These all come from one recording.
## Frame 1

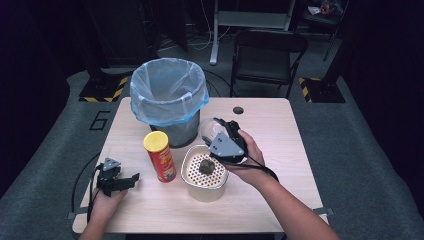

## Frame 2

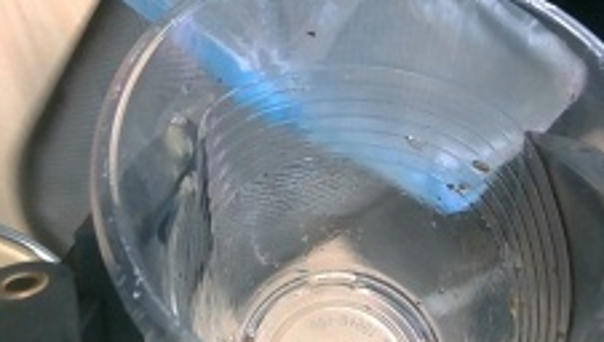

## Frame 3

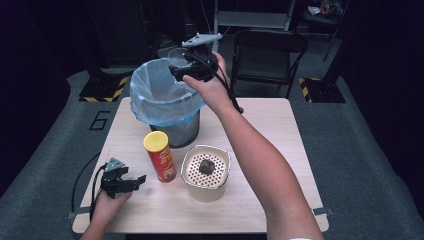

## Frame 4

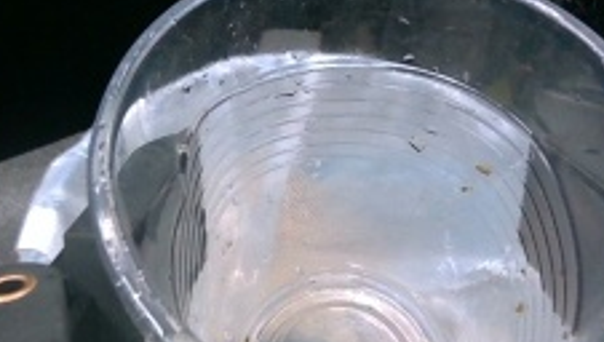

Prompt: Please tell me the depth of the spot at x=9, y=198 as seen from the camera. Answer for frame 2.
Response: It's roughly 34.7 cm from the lens.

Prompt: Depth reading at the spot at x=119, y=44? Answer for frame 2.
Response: 28.2 cm from the camera.

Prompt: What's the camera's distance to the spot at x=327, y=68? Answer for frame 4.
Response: Its depth is about 13.0 cm.

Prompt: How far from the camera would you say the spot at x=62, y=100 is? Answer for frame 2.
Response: 32.1 cm, roughly.

